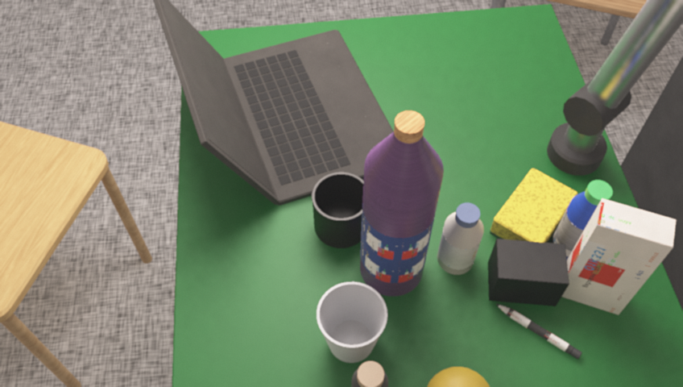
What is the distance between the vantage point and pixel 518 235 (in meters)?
0.926

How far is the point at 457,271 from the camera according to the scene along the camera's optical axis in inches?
36.40

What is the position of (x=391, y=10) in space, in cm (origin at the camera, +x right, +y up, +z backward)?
(18.1, 67.1, -247.0)

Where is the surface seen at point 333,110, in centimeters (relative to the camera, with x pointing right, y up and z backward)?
(-1.4, 13.3, -108.6)

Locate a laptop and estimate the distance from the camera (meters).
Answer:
(278, 107), 1.089 meters

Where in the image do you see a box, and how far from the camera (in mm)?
(527, 272), 859 mm

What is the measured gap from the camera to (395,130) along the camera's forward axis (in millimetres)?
684

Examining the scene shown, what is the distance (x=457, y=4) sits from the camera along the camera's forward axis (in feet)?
8.157

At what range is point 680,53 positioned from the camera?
2.340 m

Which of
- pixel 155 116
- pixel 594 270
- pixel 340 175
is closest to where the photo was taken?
pixel 594 270

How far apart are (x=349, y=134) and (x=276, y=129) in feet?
0.376

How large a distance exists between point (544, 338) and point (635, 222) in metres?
0.202

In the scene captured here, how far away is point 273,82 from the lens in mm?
1120

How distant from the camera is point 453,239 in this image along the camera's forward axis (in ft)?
2.844

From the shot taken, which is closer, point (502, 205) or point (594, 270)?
point (594, 270)

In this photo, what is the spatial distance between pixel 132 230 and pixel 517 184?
108.1 centimetres

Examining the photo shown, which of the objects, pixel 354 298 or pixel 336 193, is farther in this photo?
pixel 336 193

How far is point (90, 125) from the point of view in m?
2.162

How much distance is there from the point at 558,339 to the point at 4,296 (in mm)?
1041
